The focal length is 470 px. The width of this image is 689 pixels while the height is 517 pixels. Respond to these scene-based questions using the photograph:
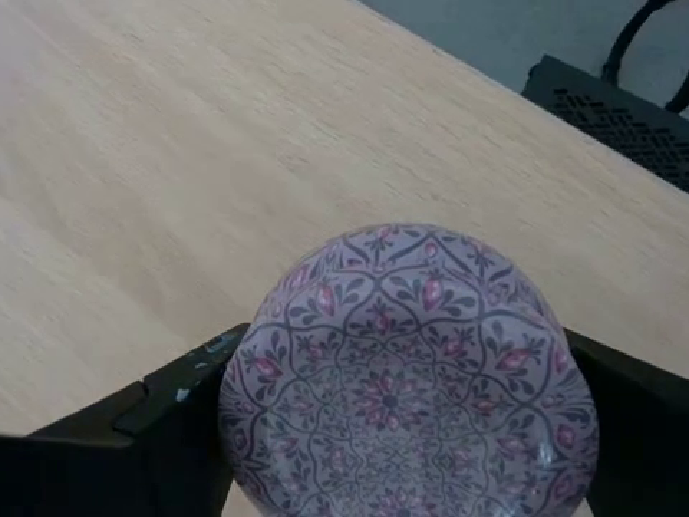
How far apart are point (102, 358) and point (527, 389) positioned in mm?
127

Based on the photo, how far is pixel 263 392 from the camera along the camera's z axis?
7.4 cm

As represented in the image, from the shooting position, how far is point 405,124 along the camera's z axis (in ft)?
0.461

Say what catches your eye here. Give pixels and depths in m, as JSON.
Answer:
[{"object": "round lavender patterned puck", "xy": [409, 375], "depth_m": 0.072}]

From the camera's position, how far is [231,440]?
77 mm

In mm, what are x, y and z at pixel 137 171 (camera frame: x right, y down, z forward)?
(-67, -28, 149)

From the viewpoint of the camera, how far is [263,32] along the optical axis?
0.490 ft

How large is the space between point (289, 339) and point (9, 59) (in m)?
0.159

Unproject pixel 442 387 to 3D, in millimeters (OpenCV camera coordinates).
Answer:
(15, 20, 72)

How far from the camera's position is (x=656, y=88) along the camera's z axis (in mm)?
1038

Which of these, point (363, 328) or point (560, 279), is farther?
point (560, 279)

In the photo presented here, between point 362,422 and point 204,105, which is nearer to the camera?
point 362,422

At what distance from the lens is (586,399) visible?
72 millimetres

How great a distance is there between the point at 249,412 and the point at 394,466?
2.5 centimetres

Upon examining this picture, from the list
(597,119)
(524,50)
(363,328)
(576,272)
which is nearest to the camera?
(363,328)

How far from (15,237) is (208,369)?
114 mm

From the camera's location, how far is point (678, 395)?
68mm

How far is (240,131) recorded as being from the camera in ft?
0.481
